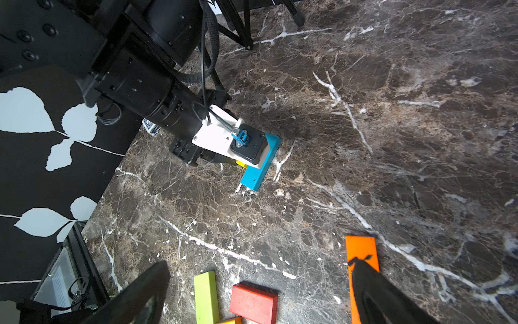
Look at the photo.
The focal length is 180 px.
### Across and up/down, how far is the red-orange block at pixel [252, 303] from where the TCP is pointing?
left by 0.6 centimeters and down by 15.8 centimeters

### How far is the fingertip position from the orange block at pixel [360, 245]?
15.6 centimeters

### How much more forward travel do the fingers need to be level with the red-orange block at pixel [252, 303]?
7.1 centimeters

